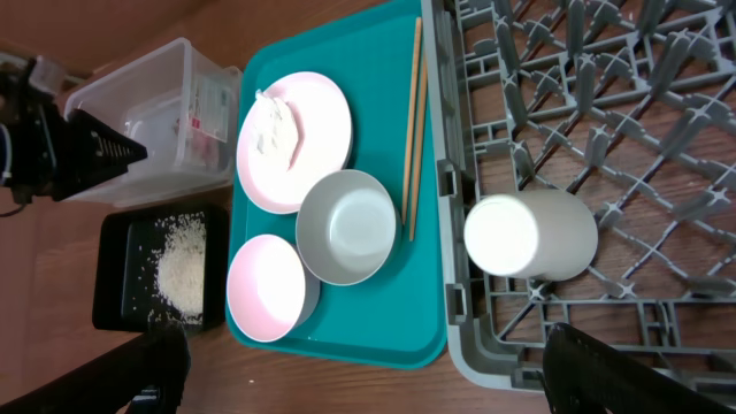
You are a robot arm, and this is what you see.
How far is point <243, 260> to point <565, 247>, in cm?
Approximately 35.1 cm.
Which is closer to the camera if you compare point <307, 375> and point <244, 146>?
The closer one is point <307, 375>.
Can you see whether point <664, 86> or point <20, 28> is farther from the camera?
My answer is point <20, 28>.
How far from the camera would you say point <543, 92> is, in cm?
It's roughly 34.2 cm from the lens.
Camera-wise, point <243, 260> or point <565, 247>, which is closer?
Point <565, 247>.
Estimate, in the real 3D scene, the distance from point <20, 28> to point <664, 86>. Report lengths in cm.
~103.1 cm
